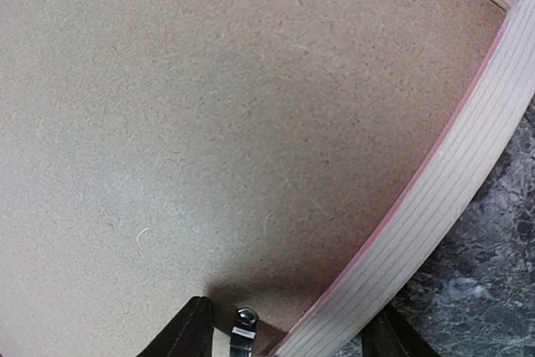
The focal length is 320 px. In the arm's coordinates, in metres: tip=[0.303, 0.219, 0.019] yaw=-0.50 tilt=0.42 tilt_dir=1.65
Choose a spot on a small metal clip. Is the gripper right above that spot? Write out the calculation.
Small metal clip: pixel (244, 331)
Going straight down, the gripper lands at: (287, 310)
Offset right in the image ≈ -0.014 m
Offset up in the image ≈ -0.009 m
Image right, in the arm's axes = (cos(yaw), sin(yaw)) = (cos(-0.50), sin(-0.50)) = (0.878, -0.479)
Image up, in the arm's axes = (-sin(yaw), cos(yaw)) = (0.479, 0.878)
Move = offset right * image right + offset up * image up = -0.014 * (0.878, -0.479) + (-0.009) * (0.479, 0.878) = (-0.017, -0.001) m
New position = tip + move = (0.303, 0.219) + (-0.017, -0.001) = (0.286, 0.218) m
Distance to move = sqrt((-0.017)^2 + (-0.001)^2) = 0.017 m
Lined up (within 0.02 m)? 0.017 < 0.02, so yes
